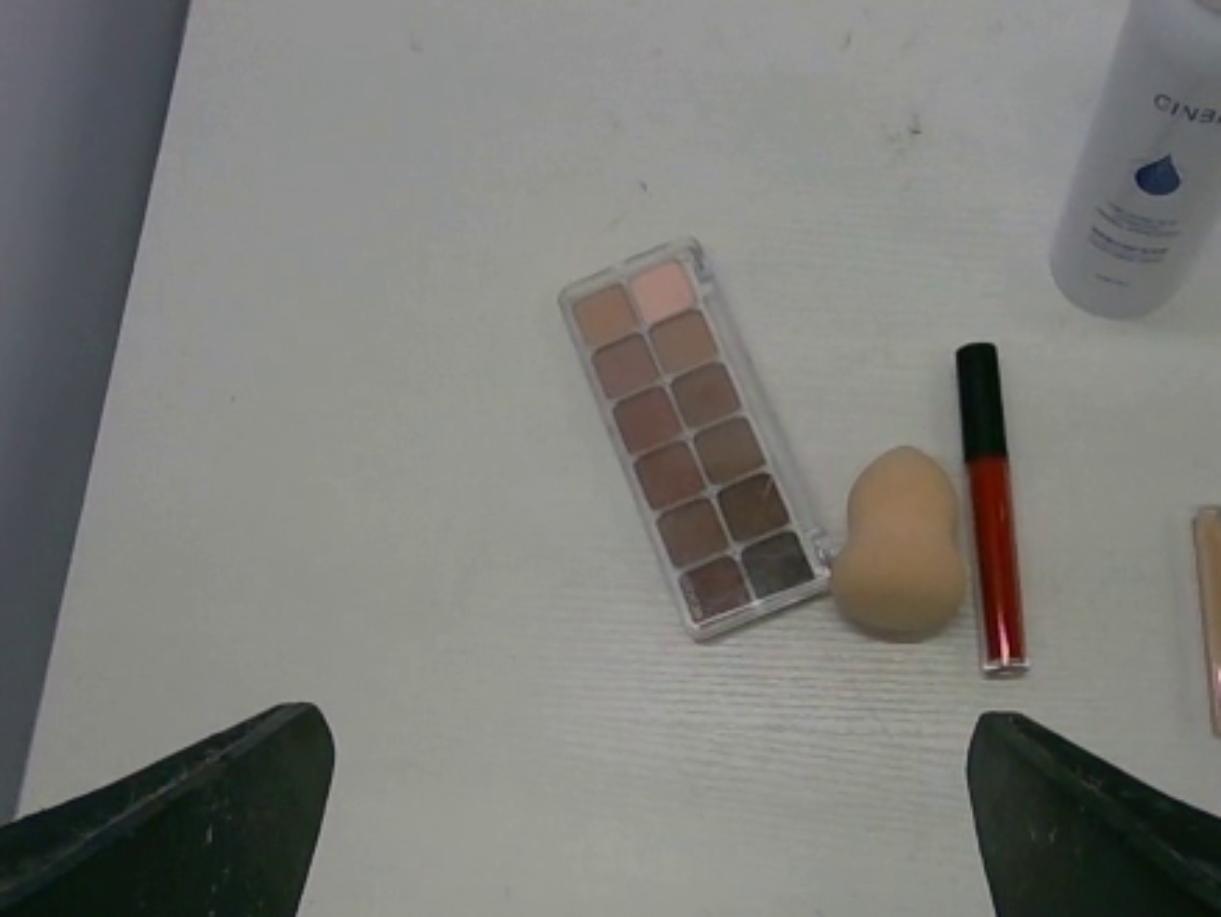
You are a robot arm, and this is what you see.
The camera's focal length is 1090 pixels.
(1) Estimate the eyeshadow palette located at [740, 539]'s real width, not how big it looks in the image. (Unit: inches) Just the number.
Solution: 2.0
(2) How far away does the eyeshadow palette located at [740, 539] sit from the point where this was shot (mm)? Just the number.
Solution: 344
